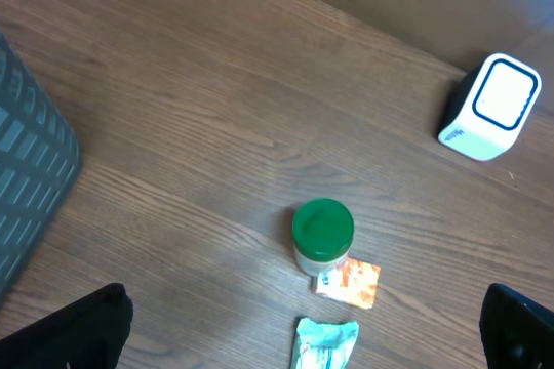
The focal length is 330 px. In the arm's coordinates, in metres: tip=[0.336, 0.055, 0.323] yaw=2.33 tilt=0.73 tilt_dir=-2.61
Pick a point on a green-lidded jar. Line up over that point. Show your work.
Green-lidded jar: at (323, 220)
Where the gripper would land: (237, 278)
Gap right in the image ≈ 0.084 m
Gap up in the image ≈ 0.062 m
Image right, in the arm's axes = (cos(yaw), sin(yaw)) = (cos(2.33), sin(2.33)) = (-0.688, 0.725)
Image up, in the arm's axes = (-sin(yaw), cos(yaw)) = (-0.725, -0.688)
Move = gap right × image right + gap up × image up = 0.084 × (-0.688, 0.725) + 0.062 × (-0.725, -0.688) = (-0.103, 0.018) m
Goal = tip + move = (0.336, 0.055) + (-0.103, 0.018) = (0.233, 0.073) m
Distance to move = √((-0.103)² + 0.018²) = 0.105 m
Lined up already (within 0.02 m)? 0.105 ≥ 0.02, so no
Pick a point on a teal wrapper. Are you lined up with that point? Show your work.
Teal wrapper: at (325, 341)
Where the gripper would land: (237, 278)
Gap right in the image ≈ 0.104 m
Gap up in the image ≈ -0.069 m
Image right, in the arm's axes = (cos(yaw), sin(yaw)) = (cos(2.33), sin(2.33)) = (-0.688, 0.725)
Image up, in the arm's axes = (-sin(yaw), cos(yaw)) = (-0.725, -0.688)
Move = gap right × image right + gap up × image up = 0.104 × (-0.688, 0.725) + (-0.069) × (-0.725, -0.688) = (-0.022, 0.123) m
Goal = tip + move = (0.336, 0.055) + (-0.022, 0.123) = (0.314, 0.178) m
Distance to move = √((-0.022)² + 0.123²) = 0.125 m
Lined up (within 0.02 m)? 0.125 ≥ 0.02, so no
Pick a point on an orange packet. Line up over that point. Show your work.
Orange packet: at (346, 283)
Where the gripper would land: (237, 278)
Gap right in the image ≈ 0.130 m
Gap up in the image ≈ -0.004 m
Image right, in the arm's axes = (cos(yaw), sin(yaw)) = (cos(2.33), sin(2.33)) = (-0.688, 0.725)
Image up, in the arm's axes = (-sin(yaw), cos(yaw)) = (-0.725, -0.688)
Move = gap right × image right + gap up × image up = 0.130 × (-0.688, 0.725) + (-0.004) × (-0.725, -0.688) = (-0.087, 0.097) m
Goal = tip + move = (0.336, 0.055) + (-0.087, 0.097) = (0.249, 0.152) m
Distance to move = √((-0.087)² + 0.097²) = 0.130 m
Lined up already (within 0.02 m)? 0.130 ≥ 0.02, so no
